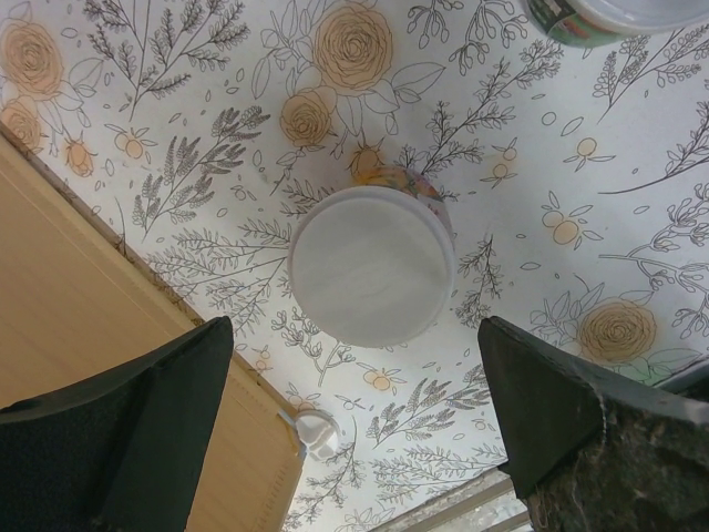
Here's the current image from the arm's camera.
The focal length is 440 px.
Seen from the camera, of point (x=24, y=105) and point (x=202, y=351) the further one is point (x=24, y=105).
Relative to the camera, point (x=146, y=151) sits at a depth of 25 cm.
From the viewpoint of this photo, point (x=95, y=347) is 22 cm away.
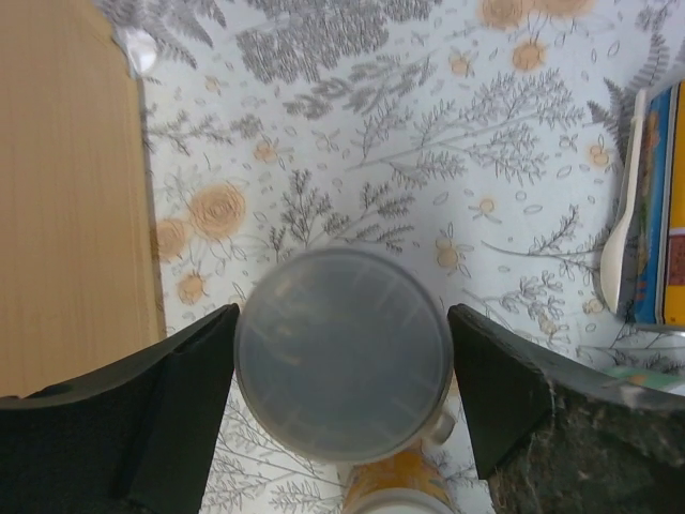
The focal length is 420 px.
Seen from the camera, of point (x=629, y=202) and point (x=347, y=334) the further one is point (x=629, y=202).
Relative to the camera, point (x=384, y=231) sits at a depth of 27 cm.
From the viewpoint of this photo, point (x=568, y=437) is 7 cm away.
